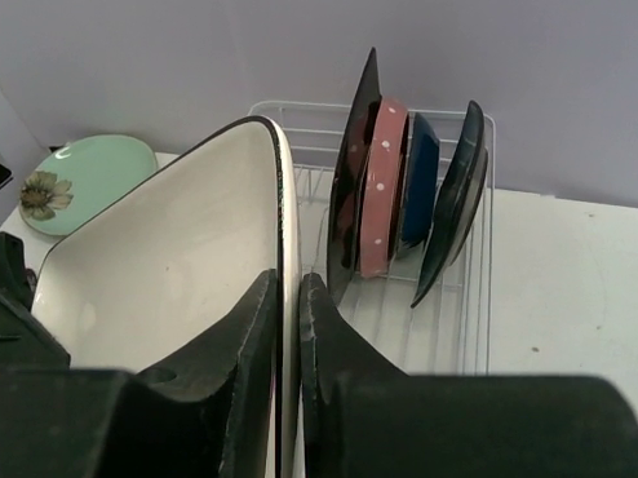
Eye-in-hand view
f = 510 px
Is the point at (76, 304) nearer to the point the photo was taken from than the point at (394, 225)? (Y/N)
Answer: Y
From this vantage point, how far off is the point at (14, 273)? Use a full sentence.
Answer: Seen from the camera, the point at (14, 273) lies at a depth of 33.3 cm.
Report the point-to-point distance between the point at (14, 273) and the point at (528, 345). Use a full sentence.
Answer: The vector from the point at (14, 273) to the point at (528, 345) has a length of 47.3 cm.
